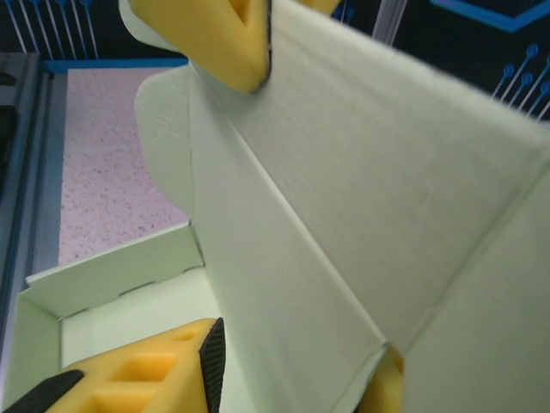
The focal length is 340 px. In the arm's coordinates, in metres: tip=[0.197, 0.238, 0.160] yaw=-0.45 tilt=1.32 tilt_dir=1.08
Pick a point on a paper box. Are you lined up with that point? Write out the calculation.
Paper box: pixel (365, 198)
Spot straight below the gripper: (281, 335)
Offset right in the image ≈ 0.005 m
Offset up in the image ≈ -0.006 m (measured in the arm's xy plane; from this camera angle, the point appears above the landing spot)
Image right, in the arm's axes = (cos(yaw), sin(yaw)) = (cos(-0.45), sin(-0.45)) = (0.900, -0.435)
Image up, in the arm's axes = (-sin(yaw), cos(yaw)) = (0.435, 0.900)
Move = offset right × image right + offset up × image up = 0.005 × (0.900, -0.435) + (-0.006) × (0.435, 0.900) = (0.002, -0.008) m
Goal = tip + move = (0.197, 0.238) + (0.002, -0.008) = (0.199, 0.230) m
Length of the move = √(0.002² + (-0.008)²) = 0.008 m
Lined up (within 0.02 m)? 0.008 < 0.02, so yes
